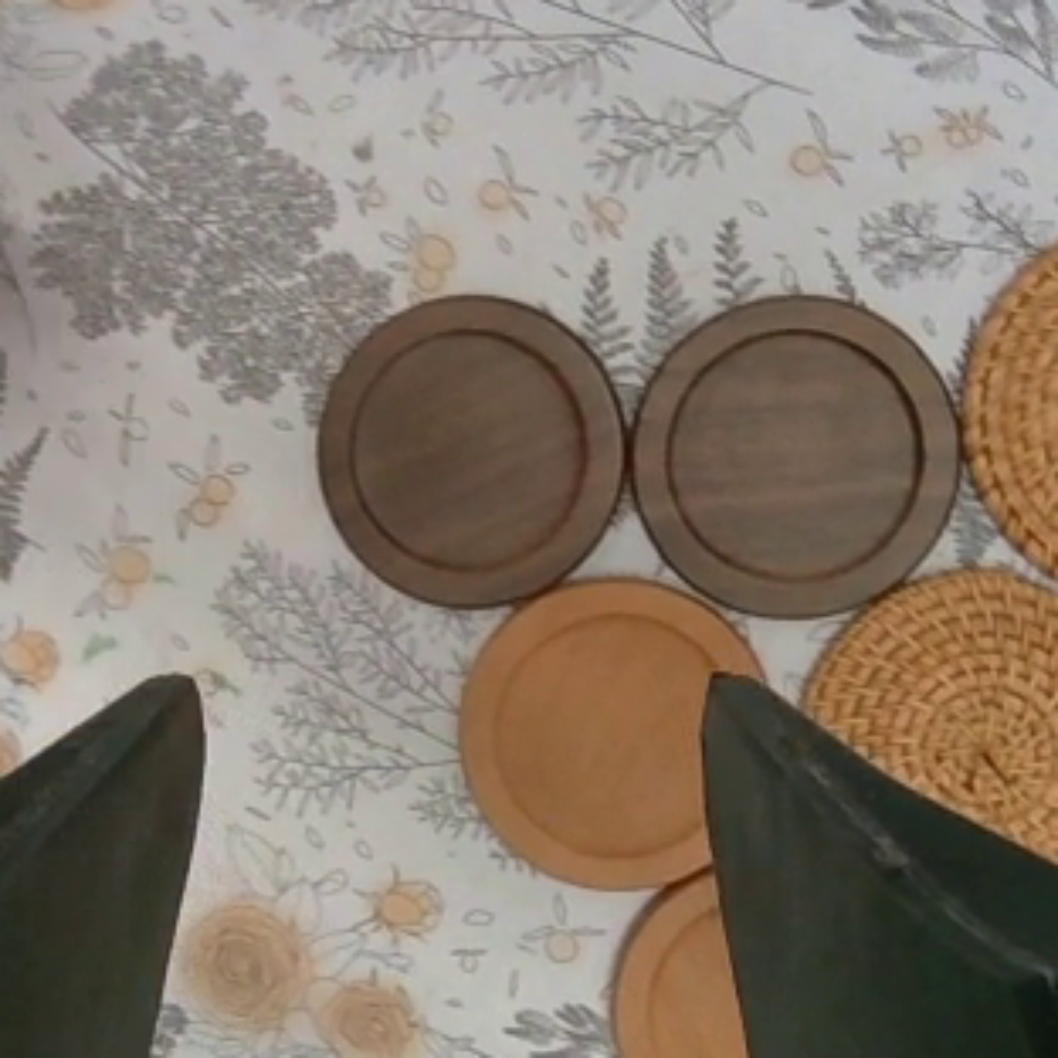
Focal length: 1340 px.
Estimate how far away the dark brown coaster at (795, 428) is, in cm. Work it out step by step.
Actual span ≈ 8.7 cm
Edge pixels: (635, 457), (957, 457)
Span in the image = 957 - 635 = 322 px
Distance = focal length × actual span / span in the image = 1340 × 8.7 / 322 = 36.2 cm
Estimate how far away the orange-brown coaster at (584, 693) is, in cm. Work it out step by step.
Actual span ≈ 8.8 cm
Edge pixels: (558, 875), (639, 580)
Span in the image = √((639 - 558)² + (875 - 580)²) = 306 px
Distance = focal length × actual span / span in the image = 1340 × 8.8 / 306 = 38.5 cm
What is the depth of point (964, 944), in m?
0.075
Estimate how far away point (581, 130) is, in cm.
38.0
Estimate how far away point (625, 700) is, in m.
0.380
